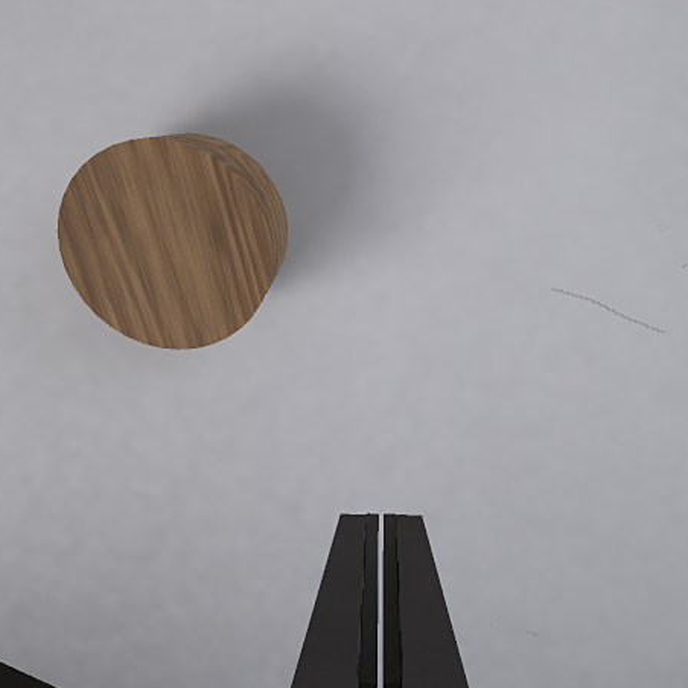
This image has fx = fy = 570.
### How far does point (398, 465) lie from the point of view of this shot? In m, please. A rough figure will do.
0.22 meters

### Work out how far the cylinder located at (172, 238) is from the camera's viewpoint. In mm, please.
154 millimeters

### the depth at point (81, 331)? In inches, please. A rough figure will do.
8 inches

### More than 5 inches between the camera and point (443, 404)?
yes

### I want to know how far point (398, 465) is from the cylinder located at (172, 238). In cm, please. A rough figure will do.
12 centimeters

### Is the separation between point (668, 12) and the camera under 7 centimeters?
no

